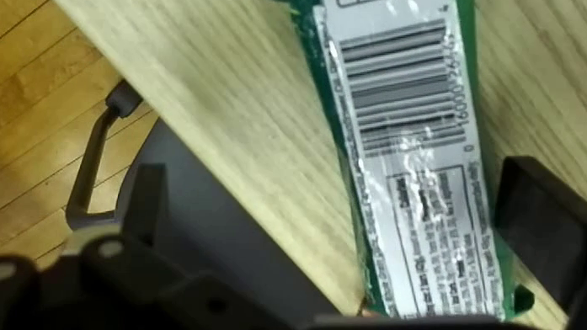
which is deeper pixel (190, 17) or pixel (141, 196)
=> Pixel (190, 17)
Estimate, in the real 3D scene, the distance from pixel (68, 135) to pixel (430, 146). No need to be exact.
=> About 37 in
Tell me the distance between pixel (435, 125) and pixel (562, 106). No need to be exact.
=> About 2 in
